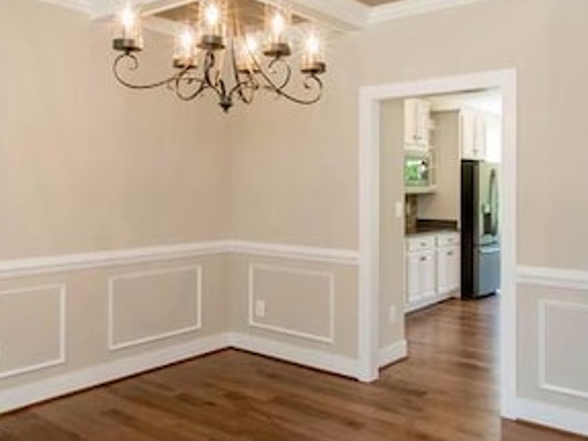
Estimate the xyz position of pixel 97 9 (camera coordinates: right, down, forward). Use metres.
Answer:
(-1.35, -1.44, 3.76)

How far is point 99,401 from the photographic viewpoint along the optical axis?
3.79 meters

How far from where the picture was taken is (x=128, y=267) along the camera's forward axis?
4.21 metres

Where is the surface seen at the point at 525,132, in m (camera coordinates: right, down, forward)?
(1.40, -0.55, 3.61)

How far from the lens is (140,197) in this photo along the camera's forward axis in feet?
14.0

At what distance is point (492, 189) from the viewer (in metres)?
7.60

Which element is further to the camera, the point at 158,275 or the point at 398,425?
the point at 158,275

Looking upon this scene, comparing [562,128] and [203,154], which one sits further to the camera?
[203,154]

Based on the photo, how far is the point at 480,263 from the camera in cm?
730

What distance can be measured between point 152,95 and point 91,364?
1999mm

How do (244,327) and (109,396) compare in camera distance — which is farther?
(244,327)

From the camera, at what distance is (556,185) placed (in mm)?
3535

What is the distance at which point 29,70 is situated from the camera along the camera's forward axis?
3.53 metres

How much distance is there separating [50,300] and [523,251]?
3020 millimetres

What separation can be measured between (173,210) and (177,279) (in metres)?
0.56

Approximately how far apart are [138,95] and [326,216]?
170 centimetres

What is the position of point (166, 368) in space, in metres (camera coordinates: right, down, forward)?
(-0.99, 1.12, 4.48)

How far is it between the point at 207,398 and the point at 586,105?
2946 mm

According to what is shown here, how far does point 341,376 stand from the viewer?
4416mm

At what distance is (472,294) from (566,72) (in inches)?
167

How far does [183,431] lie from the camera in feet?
11.1
